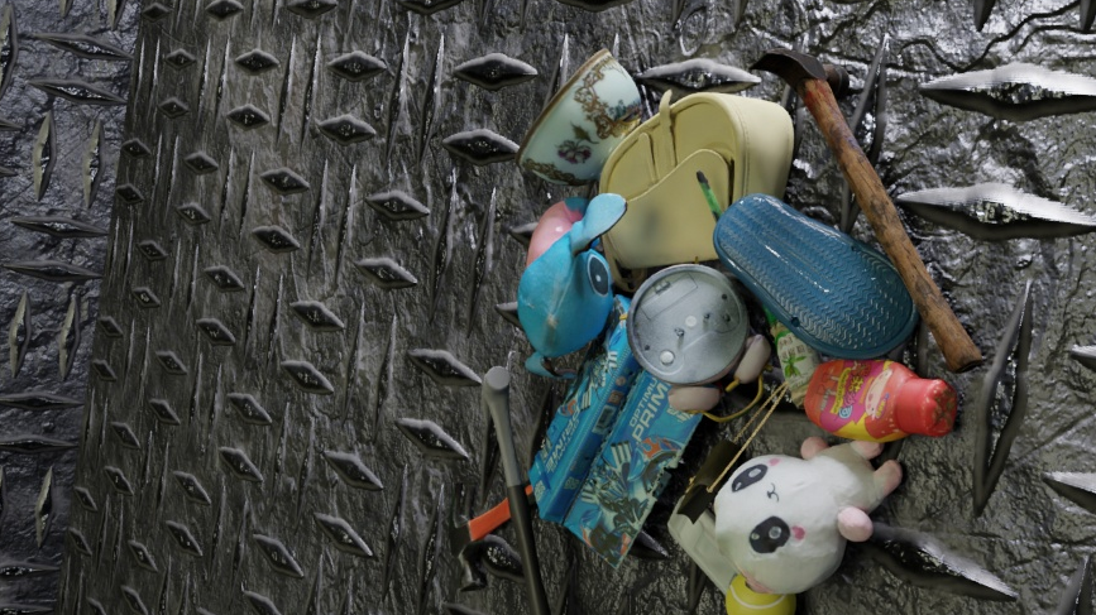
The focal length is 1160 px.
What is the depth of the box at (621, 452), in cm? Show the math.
Edges: (621, 296), (615, 567)
Real span ≈ 28.4 cm
Span in pixels = sqrt((621 - 615)^2 + (567 - 296)^2) = 271 px
Distance from the camera = focal length * real span / span in pixels = 1160 * 28.4 / 271 = 121.6 cm
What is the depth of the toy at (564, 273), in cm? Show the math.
Edges: (573, 199), (550, 376)
Real span ≈ 18.6 cm
Span in pixels = sqrt((573 - 550)^2 + (376 - 199)^2) = 178 px
Distance from the camera = focal length * real span / span in pixels = 1160 * 18.6 / 178 = 121.2 cm
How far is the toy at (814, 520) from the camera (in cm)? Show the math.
Edges: (719, 490), (896, 488)
Real span ≈ 15.7 cm
Span in pixels = sqrt((896 - 719)^2 + (490 - 488)^2) = 177 px
Distance from the camera = focal length * real span / span in pixels = 1160 * 15.7 / 177 = 102.9 cm
